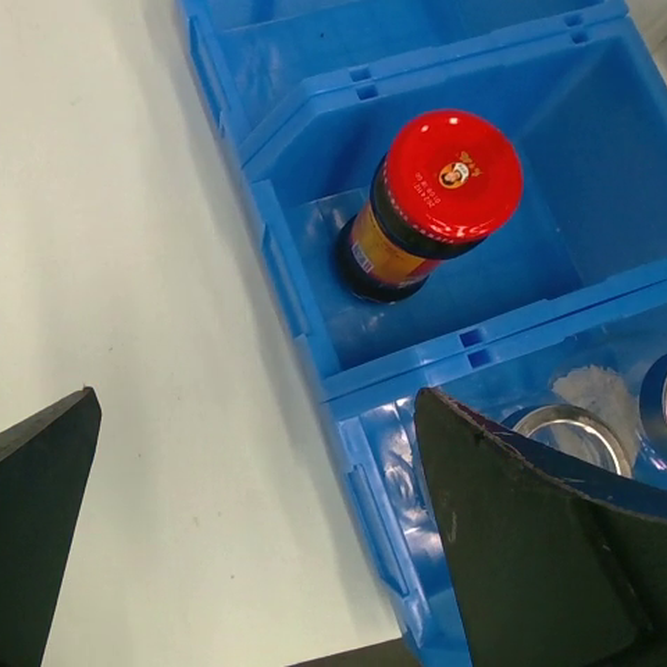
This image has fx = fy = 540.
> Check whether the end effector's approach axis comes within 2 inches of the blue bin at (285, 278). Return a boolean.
false
